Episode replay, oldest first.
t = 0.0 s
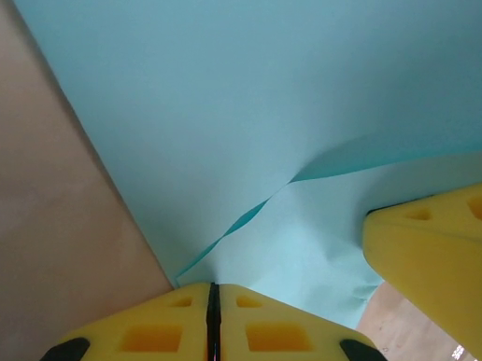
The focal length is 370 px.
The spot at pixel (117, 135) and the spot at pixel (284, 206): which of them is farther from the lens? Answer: the spot at pixel (284, 206)
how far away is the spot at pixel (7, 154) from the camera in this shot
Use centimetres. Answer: 6.0 cm
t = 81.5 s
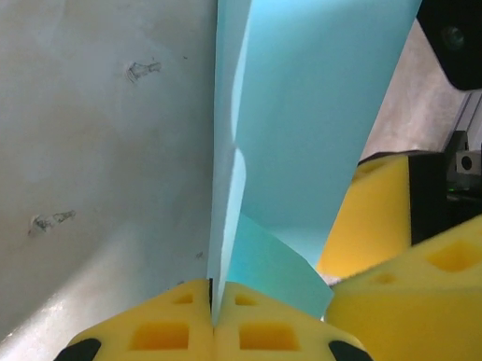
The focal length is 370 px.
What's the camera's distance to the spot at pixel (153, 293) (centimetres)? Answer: 12.6 cm
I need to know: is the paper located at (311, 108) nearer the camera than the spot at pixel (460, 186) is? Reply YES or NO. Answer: YES
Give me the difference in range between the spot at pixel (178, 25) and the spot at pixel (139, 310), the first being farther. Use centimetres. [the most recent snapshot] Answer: 5.0 cm
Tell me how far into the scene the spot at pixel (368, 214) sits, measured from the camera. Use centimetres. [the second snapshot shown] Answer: 14.9 cm
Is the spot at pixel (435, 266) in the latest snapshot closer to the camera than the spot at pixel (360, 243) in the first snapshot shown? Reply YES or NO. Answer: YES
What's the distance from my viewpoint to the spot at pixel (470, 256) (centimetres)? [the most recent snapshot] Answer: 8.2 cm
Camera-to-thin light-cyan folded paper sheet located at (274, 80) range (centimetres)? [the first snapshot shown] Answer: 8.8 cm
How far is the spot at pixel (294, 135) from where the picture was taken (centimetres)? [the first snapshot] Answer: 9.6 cm
